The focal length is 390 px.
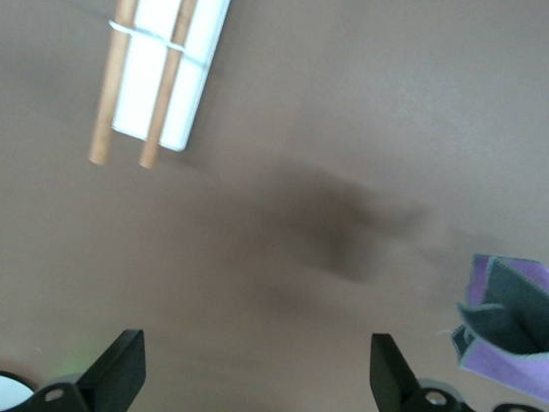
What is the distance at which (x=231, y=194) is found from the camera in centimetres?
51.5

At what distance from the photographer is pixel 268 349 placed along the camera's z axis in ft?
2.028

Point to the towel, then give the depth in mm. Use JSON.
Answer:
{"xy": [522, 329], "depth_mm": 342}

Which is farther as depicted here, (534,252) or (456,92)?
(534,252)

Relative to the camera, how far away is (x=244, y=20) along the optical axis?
43.7 cm

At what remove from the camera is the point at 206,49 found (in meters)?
0.441

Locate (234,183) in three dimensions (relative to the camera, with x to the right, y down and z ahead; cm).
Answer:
(-5.3, -2.9, 50.9)

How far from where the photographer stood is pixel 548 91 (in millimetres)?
496

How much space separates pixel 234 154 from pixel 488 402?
66.8 centimetres

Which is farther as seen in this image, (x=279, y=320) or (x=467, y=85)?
(x=279, y=320)

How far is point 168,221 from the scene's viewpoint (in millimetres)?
521

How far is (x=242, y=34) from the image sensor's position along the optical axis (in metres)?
0.442

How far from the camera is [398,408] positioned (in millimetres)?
116

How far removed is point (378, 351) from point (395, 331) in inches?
21.02

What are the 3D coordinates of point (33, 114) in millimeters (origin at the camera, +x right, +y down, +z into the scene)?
(-285, -108, 456)

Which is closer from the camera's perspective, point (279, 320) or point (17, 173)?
point (17, 173)

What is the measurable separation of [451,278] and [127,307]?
0.497m

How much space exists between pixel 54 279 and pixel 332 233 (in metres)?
0.396
